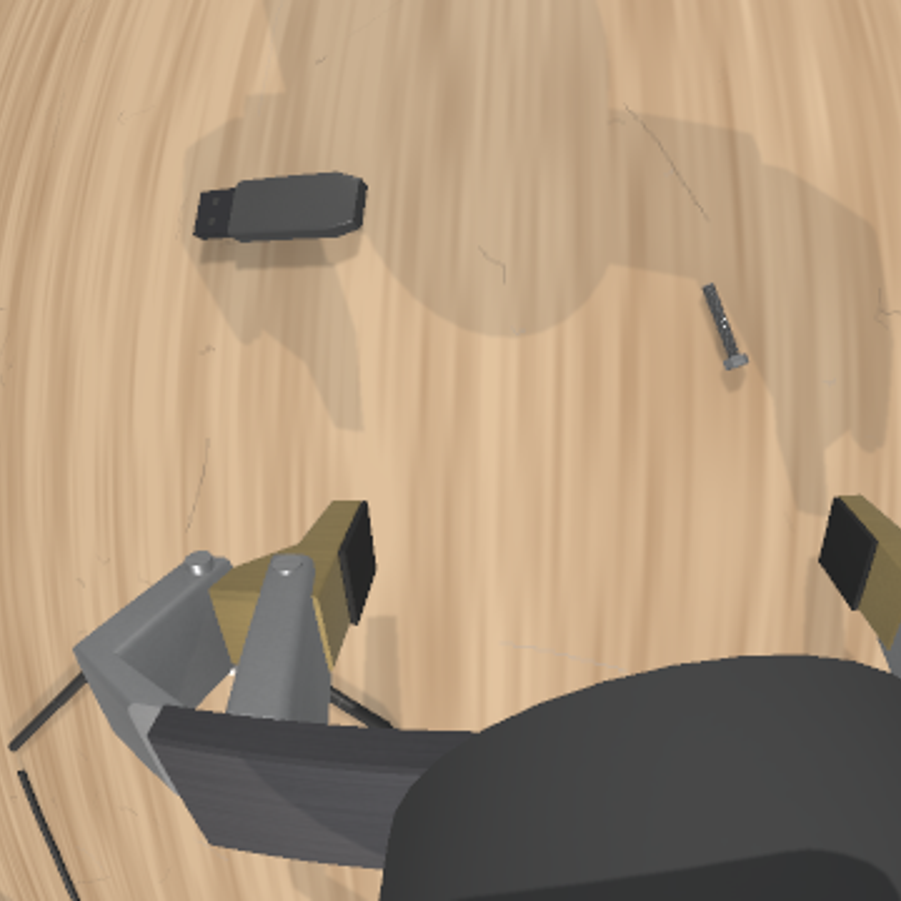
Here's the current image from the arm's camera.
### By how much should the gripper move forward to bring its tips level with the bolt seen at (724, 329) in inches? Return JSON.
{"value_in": 1.0}

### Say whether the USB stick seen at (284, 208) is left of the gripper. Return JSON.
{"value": true}

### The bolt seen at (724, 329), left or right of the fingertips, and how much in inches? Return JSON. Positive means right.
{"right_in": 1.0}

